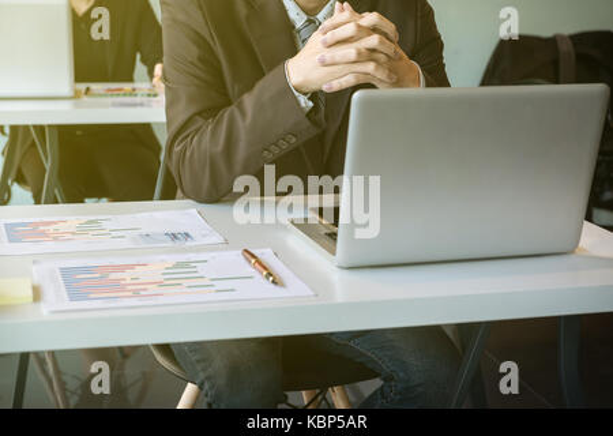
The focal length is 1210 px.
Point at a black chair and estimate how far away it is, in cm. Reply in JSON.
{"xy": [294, 374], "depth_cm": 163.2}
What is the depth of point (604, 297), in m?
1.364
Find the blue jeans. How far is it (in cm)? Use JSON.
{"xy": [379, 352], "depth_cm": 161.1}
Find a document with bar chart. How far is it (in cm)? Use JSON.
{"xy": [160, 279], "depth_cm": 134.7}
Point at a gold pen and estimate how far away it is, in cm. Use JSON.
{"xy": [262, 267], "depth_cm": 137.9}
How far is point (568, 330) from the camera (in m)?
1.615
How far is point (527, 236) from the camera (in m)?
1.428
